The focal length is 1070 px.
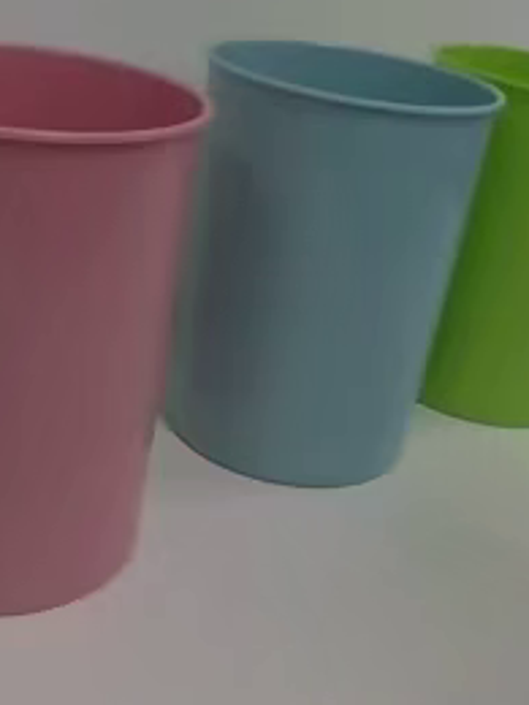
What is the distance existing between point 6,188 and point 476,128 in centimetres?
25.6

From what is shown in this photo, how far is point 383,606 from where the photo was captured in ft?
1.69

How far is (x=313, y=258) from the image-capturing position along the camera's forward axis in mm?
538

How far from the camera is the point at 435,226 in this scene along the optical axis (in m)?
0.55

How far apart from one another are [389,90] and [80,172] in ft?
1.08

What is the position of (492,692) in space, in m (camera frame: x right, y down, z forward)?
(0.097, 0.145, 0.461)

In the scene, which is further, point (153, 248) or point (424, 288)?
point (424, 288)

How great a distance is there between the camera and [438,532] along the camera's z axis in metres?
0.58

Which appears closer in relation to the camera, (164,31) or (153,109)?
(153,109)

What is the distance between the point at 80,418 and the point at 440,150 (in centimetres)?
22.1

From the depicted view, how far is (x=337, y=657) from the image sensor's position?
0.47 metres

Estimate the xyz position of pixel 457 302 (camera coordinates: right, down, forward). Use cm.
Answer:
(11.9, -3.1, 67.2)

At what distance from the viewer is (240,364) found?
1.885 ft

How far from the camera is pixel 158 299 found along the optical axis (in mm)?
447

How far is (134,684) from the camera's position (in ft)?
1.45

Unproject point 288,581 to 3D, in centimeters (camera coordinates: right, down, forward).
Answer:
(1.2, 11.2, 52.5)

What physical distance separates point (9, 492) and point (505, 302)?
350 millimetres

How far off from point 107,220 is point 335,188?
0.16 meters

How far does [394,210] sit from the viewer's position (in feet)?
1.74

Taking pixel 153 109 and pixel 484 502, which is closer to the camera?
pixel 153 109

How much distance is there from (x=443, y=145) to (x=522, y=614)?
0.23 m
